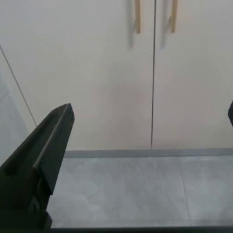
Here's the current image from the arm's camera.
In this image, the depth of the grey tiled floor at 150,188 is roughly 32 in.
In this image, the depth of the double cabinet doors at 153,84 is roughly 24 in.
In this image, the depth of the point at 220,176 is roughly 32 in.
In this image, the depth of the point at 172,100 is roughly 26 in.
